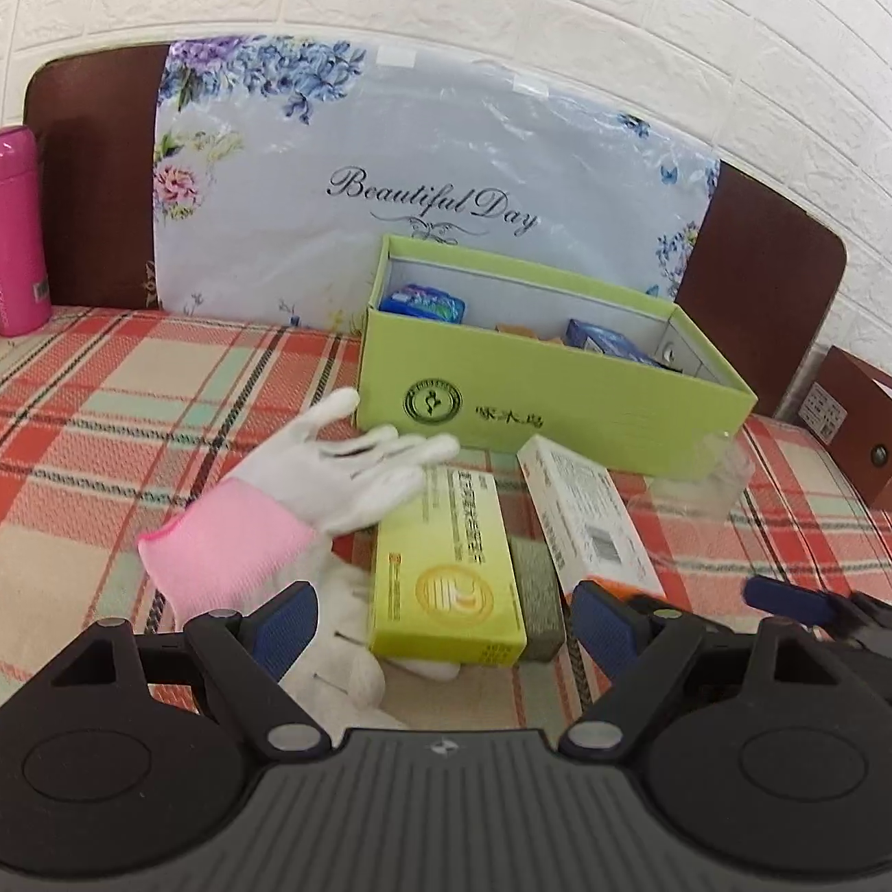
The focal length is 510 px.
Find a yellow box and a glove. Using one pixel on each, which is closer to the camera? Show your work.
Yellow box: at (442, 569), depth ≈ 23.2 cm
Glove: at (312, 495), depth ≈ 25.8 cm
Compare the depths: 23.2 < 25.8
Closer to the camera: yellow box
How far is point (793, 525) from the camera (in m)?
0.369
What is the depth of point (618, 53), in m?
0.311
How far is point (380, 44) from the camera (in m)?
0.296
